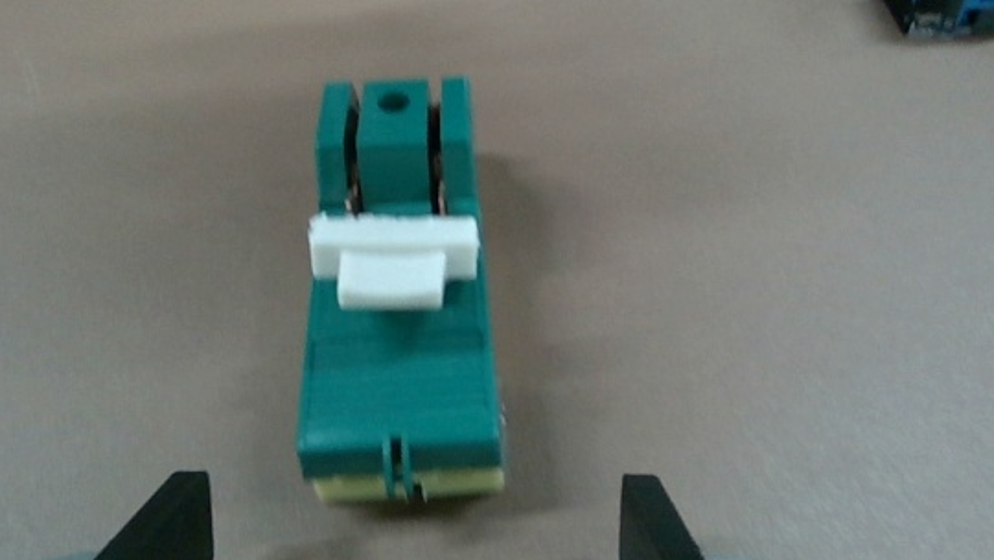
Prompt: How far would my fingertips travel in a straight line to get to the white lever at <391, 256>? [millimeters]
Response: Close to 60 millimeters.

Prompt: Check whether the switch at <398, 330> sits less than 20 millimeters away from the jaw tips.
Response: no

